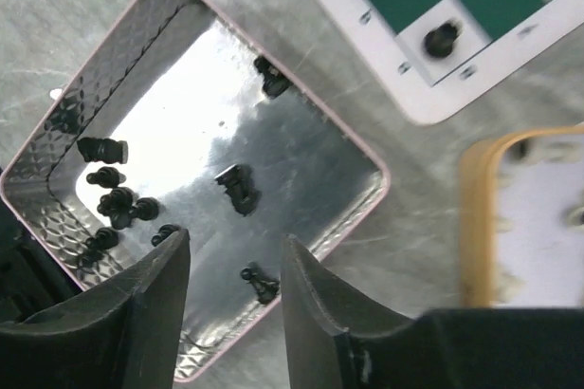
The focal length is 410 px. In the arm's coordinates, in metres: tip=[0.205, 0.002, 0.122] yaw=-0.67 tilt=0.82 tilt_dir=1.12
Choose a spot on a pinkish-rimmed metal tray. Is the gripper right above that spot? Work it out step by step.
Pinkish-rimmed metal tray: at (123, 71)
Spot straight below the gripper: (282, 208)
Gap right in the image ~ -0.104 m
Gap up in the image ~ 0.090 m
Image right, in the arm's axes = (cos(yaw), sin(yaw)) = (cos(-0.67), sin(-0.67)) = (0.784, -0.621)
Image up, in the arm's axes = (-sin(yaw), cos(yaw)) = (0.621, 0.784)
Move = gap right * image right + gap up * image up = -0.104 * (0.784, -0.621) + 0.090 * (0.621, 0.784) = (-0.026, 0.135) m
Goal = tip + move = (0.205, 0.002) + (-0.026, 0.135) = (0.179, 0.137) m
Length of the move = sqrt((-0.026)**2 + 0.135**2) = 0.137 m
Lined up (within 0.02 m)? 0.137 >= 0.02, so no
